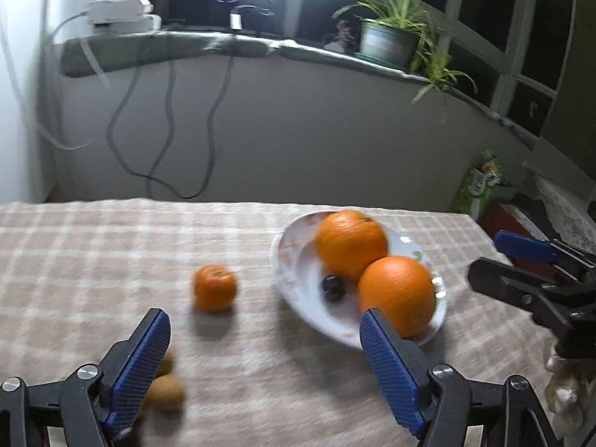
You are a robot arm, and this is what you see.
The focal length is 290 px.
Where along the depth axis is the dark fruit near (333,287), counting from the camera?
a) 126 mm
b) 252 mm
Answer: b)
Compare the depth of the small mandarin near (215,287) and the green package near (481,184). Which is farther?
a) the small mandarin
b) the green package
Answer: b)
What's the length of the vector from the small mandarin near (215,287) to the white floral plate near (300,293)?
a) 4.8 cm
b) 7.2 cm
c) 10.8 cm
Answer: b)
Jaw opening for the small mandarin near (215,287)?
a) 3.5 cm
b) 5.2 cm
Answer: a)
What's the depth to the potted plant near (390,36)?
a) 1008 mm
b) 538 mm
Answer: b)
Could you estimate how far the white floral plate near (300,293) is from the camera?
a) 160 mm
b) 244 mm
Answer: b)
